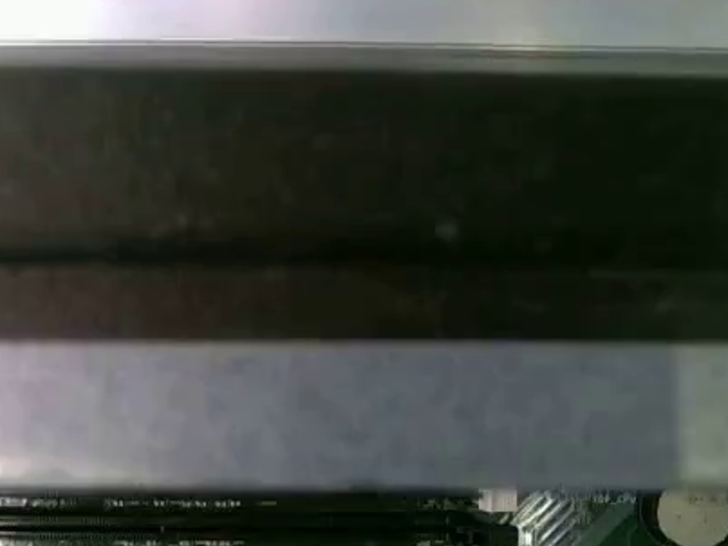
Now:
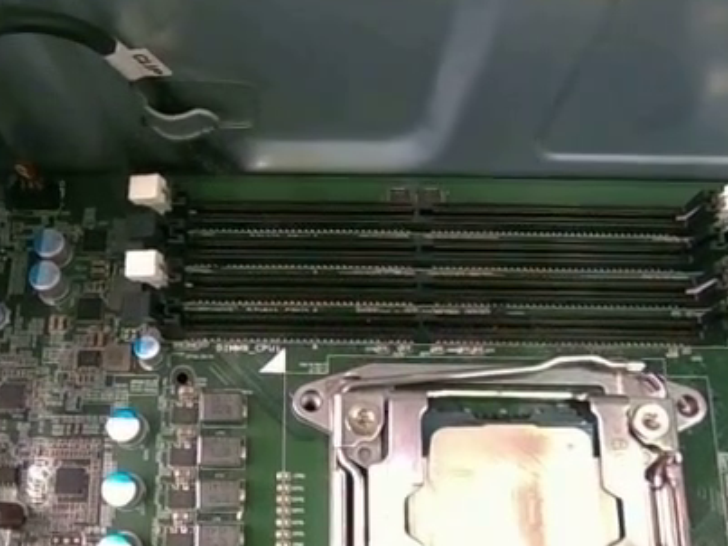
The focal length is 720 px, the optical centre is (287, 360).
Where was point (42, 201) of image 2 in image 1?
out of view
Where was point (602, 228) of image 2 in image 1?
hidden
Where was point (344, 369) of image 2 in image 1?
out of view
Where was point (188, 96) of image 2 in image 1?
out of view
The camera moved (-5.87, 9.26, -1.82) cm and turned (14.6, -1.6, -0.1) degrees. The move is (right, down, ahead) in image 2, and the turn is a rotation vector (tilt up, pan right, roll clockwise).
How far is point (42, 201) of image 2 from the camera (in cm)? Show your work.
Match in image 1: out of view, so can't triangulate
Estimated depth ≈ 19.2 cm
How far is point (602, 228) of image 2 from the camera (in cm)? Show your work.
Match in image 1: hidden, so can't triangulate
Estimated depth ≈ 18.8 cm
